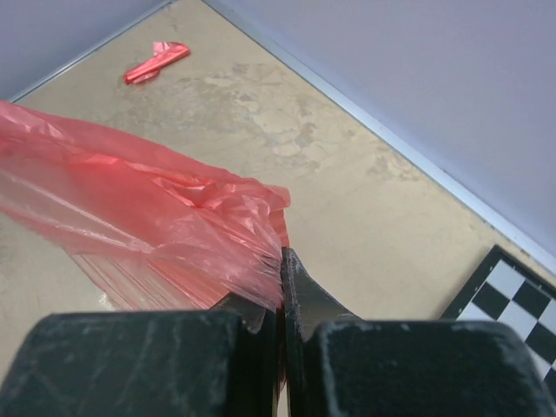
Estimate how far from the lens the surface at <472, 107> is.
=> The depth is 41.7 centimetres.
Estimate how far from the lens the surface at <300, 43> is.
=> The depth is 58.4 centimetres.
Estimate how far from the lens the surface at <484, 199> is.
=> The depth is 49.1 centimetres.
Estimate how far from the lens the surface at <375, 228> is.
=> The depth is 47.9 centimetres.
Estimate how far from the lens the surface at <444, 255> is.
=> The depth is 46.1 centimetres.
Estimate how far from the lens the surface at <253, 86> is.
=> The depth is 57.8 centimetres.
